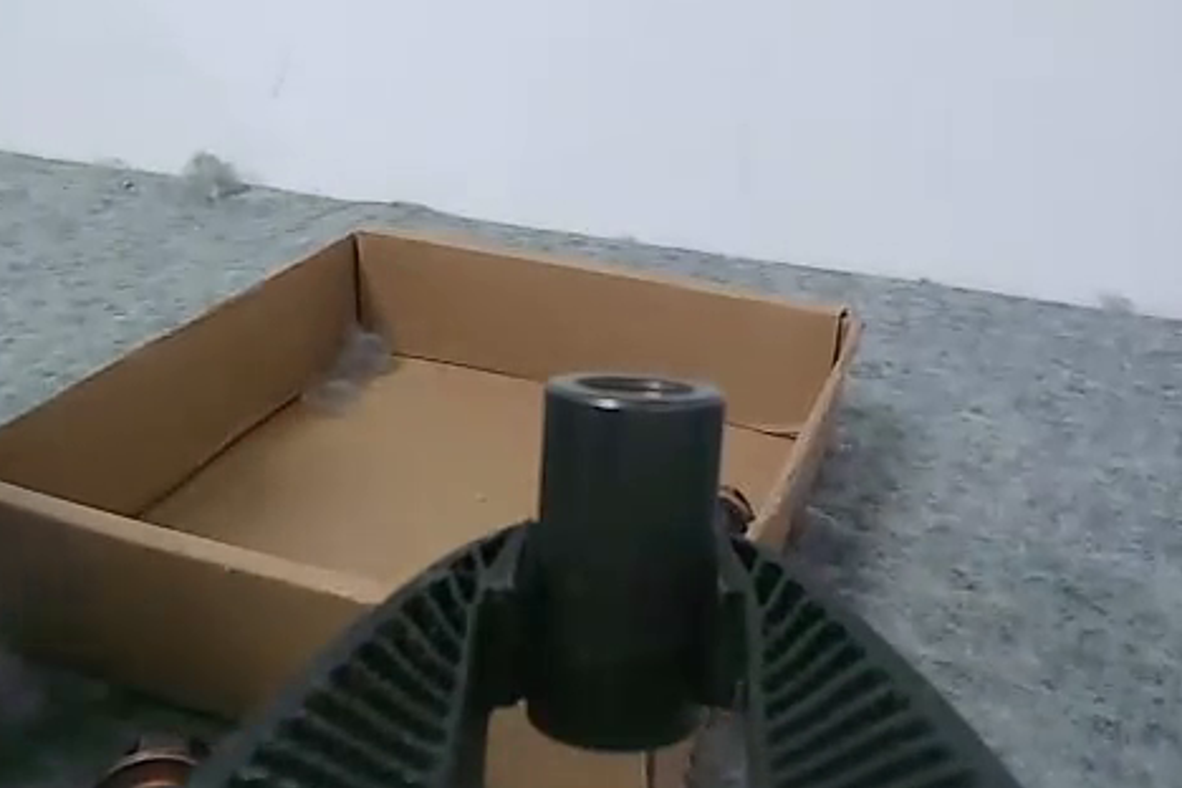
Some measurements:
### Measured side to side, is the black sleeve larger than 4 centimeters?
No.

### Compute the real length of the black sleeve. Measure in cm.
3.6 centimeters.

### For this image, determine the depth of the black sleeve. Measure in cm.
10.8 centimeters.

